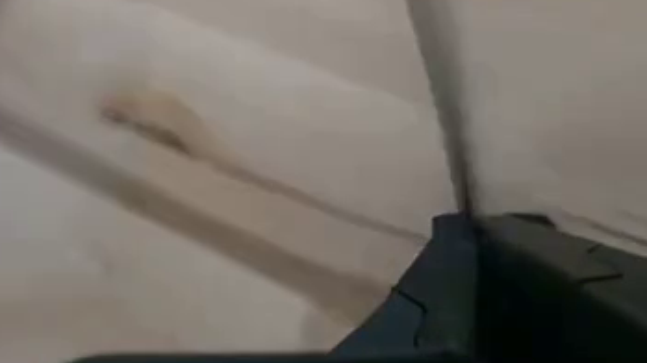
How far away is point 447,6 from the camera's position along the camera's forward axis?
0.109 m

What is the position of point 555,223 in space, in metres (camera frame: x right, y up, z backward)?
(0.041, -0.008, -0.102)

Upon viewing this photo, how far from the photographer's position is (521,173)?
0.104 meters

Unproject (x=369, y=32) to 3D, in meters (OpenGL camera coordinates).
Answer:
(0.009, 0.030, -0.117)

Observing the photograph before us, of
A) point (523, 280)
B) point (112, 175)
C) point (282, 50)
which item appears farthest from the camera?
point (112, 175)

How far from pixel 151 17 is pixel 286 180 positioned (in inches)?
2.04

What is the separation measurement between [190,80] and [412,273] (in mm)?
80

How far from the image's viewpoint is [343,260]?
121mm

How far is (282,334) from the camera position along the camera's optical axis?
0.128 metres

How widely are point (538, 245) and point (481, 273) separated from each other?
0.013 metres

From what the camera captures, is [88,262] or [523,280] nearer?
[523,280]

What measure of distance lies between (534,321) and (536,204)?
1.59 inches

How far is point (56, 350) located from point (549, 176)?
123mm

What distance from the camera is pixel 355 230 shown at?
0.120m

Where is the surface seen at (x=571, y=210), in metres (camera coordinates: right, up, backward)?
(0.044, -0.005, -0.100)

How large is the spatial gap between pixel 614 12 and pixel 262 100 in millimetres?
73

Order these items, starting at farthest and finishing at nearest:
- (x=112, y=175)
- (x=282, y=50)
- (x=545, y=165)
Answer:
(x=112, y=175)
(x=282, y=50)
(x=545, y=165)

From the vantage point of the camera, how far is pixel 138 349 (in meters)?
0.145

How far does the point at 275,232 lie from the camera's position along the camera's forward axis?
0.128 metres

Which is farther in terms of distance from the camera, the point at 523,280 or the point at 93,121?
the point at 93,121

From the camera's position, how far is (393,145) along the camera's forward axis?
0.115 meters

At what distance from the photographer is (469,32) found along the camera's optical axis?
0.353ft

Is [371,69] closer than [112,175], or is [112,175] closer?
[371,69]
